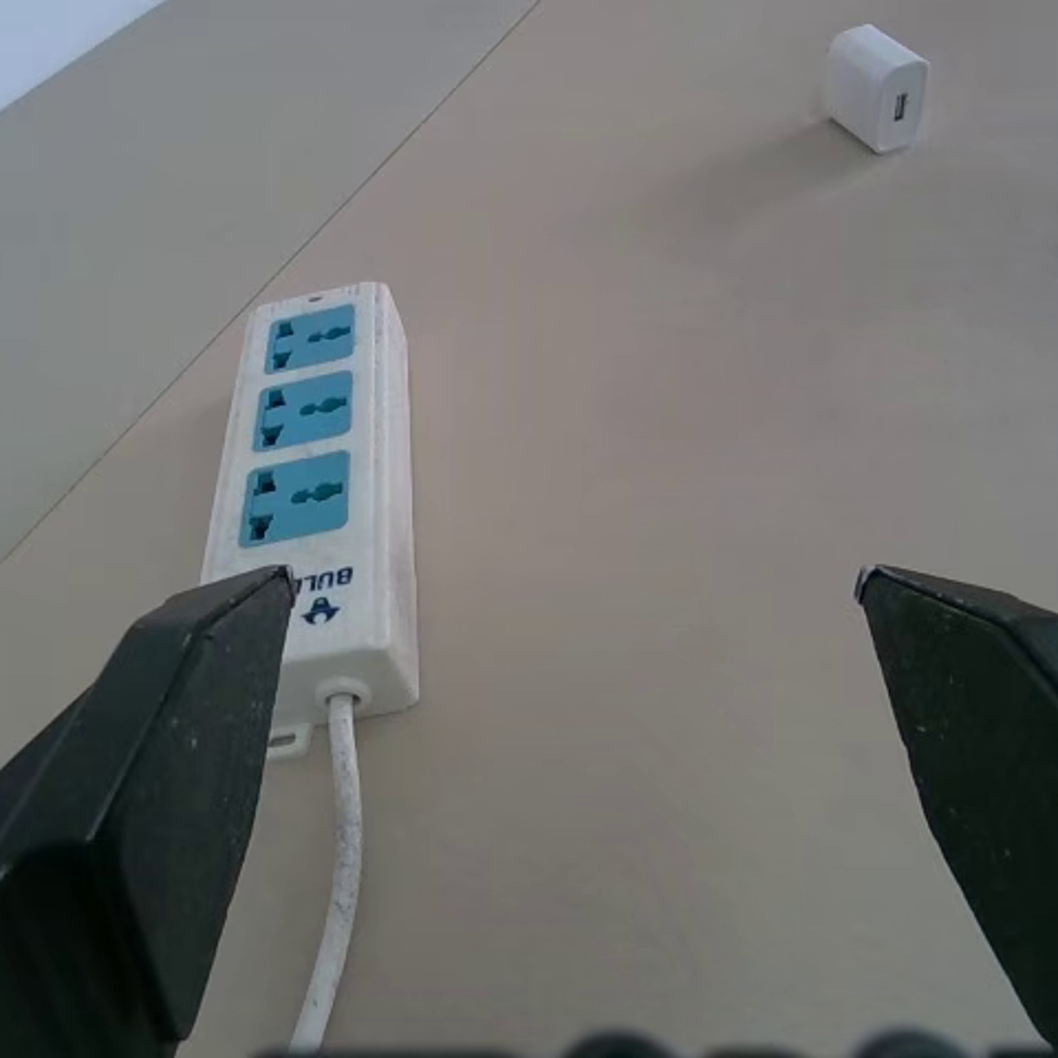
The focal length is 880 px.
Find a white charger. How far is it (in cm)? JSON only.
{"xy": [876, 78], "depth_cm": 35.8}
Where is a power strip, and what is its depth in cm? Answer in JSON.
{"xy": [311, 501], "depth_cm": 25.1}
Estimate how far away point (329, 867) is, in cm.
21.6
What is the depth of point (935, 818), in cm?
8.7
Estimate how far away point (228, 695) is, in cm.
8.0
